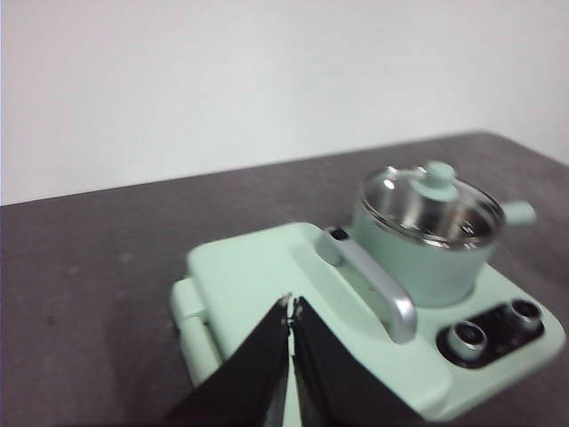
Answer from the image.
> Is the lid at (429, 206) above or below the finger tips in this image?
The lid at (429, 206) appears above the finger tips in the image.
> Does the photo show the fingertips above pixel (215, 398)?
Yes.
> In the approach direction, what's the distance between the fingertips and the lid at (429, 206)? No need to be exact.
It's 32 cm.
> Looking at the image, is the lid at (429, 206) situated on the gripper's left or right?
Right, no doubt.
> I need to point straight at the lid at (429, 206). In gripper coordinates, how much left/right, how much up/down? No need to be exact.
Move the gripper 15 cm to the right and 8 cm down.
